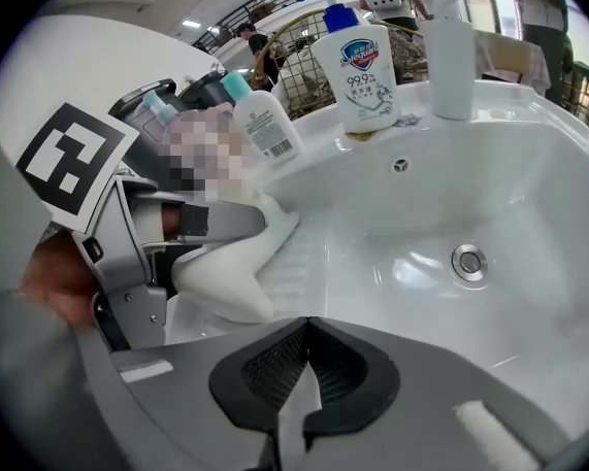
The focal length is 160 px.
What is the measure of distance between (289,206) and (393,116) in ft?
0.584

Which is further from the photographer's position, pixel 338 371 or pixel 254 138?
pixel 254 138

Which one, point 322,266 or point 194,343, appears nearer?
point 194,343

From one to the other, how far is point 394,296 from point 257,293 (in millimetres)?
184

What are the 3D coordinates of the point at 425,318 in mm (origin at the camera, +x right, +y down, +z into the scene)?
(176, 113, 154)

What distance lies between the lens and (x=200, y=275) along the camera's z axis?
111mm

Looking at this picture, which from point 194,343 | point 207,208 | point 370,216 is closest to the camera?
point 194,343

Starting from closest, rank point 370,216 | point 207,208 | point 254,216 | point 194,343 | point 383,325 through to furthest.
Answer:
point 194,343
point 207,208
point 254,216
point 383,325
point 370,216

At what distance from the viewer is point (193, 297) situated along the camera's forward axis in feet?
0.386

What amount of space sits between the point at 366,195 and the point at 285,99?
527 millimetres

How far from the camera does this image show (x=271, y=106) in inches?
6.10

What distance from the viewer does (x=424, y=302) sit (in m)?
0.166

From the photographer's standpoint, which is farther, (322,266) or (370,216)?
(370,216)

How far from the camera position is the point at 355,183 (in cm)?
18.4

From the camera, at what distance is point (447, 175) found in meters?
0.141

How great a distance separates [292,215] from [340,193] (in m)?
0.073

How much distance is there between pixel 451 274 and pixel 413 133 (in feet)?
0.664

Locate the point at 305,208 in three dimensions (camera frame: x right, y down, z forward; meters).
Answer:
(0.016, -0.039, 0.224)

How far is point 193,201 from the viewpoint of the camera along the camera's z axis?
0.095 m

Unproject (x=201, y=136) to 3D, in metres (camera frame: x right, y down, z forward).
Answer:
(-0.135, -0.143, 0.191)

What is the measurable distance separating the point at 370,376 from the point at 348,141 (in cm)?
21.5

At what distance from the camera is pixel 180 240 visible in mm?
91

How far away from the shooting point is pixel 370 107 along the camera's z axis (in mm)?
132
